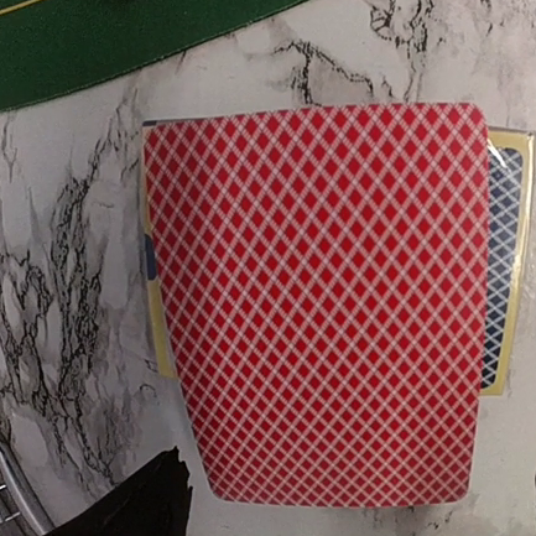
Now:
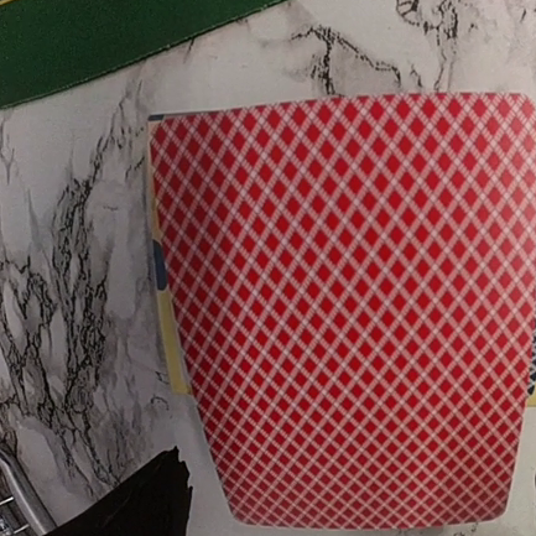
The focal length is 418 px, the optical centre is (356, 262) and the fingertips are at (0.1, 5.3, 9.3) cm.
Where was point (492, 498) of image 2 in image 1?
[453, 479]
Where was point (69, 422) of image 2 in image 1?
[62, 410]
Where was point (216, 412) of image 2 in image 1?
[197, 390]
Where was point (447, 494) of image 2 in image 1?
[410, 473]
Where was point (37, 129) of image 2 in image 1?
[39, 131]
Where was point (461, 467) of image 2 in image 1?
[422, 446]
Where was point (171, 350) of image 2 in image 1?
[159, 337]
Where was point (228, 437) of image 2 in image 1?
[208, 414]
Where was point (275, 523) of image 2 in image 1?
[251, 499]
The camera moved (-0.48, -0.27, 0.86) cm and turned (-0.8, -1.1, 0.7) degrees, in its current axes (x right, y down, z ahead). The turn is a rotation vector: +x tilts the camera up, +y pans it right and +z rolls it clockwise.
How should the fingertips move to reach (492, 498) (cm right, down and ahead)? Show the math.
Match in image 1: (453, 479)
Lens distortion: too large to triangulate
Depth ~ 7.8 cm
Right of the camera ~ 2.9 cm
Down from the camera ~ 5.1 cm
From the fingertips = (right, down, depth) - fingertips = (2.9, 5.1, 7.8) - (0.1, 5.3, 9.3) = (2.8, -0.2, -1.5) cm
Would the fingertips close on that exact spot? maybe
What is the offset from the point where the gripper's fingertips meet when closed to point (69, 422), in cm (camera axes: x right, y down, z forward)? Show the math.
Match in image 1: (62, 410)
Lens distortion: too large to triangulate
Depth ~ 12.3 cm
Right of the camera ~ -10.7 cm
Down from the camera ~ 6.0 cm
From the fingertips = (right, down, depth) - fingertips = (-10.7, 6.0, 12.3) - (0.1, 5.3, 9.3) = (-10.8, 0.7, 3.0) cm
Would the fingertips close on that exact spot? no
